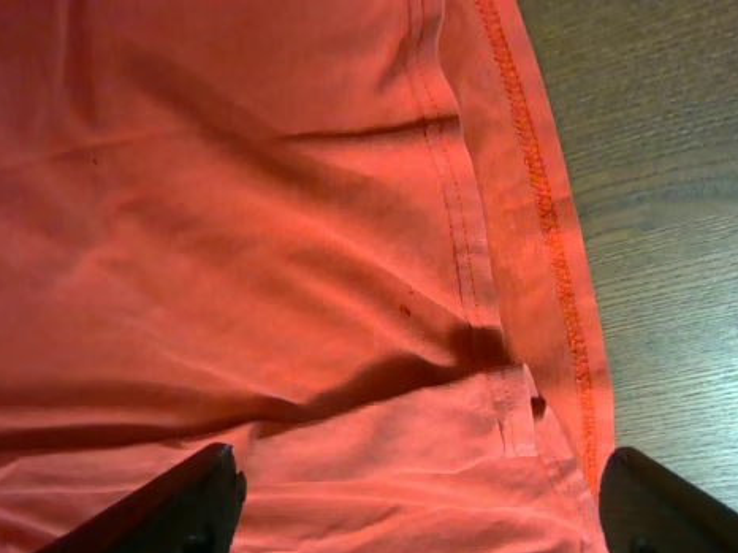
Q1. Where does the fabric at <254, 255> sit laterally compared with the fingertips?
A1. 0.079 m to the left

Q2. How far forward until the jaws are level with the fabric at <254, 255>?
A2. roughly 0.154 m

